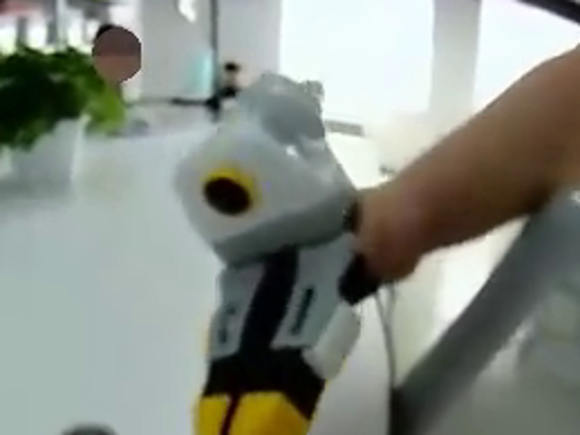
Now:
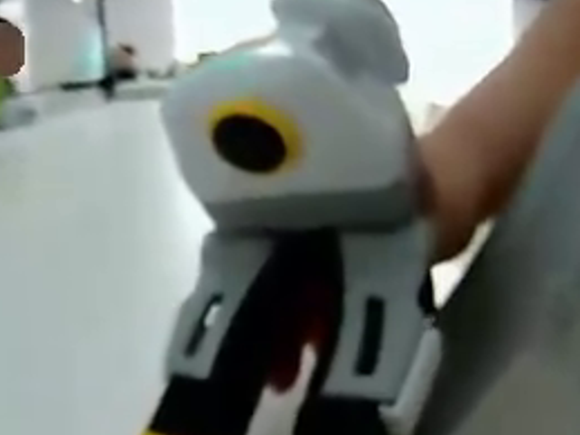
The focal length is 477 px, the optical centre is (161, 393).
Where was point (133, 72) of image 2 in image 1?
[236, 90]
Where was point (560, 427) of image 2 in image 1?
[497, 422]
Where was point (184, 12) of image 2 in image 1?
[289, 37]
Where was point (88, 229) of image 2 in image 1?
[201, 248]
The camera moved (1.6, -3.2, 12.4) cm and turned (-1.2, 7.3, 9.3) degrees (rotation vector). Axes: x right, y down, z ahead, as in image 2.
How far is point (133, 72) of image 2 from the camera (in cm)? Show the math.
Same point in image 1: (236, 90)
Lens distortion: too large to triangulate
Depth ≈ 374.5 cm
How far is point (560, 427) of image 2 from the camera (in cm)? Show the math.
Same point in image 1: (497, 422)
Lens distortion: too large to triangulate
Depth ≈ 13.9 cm
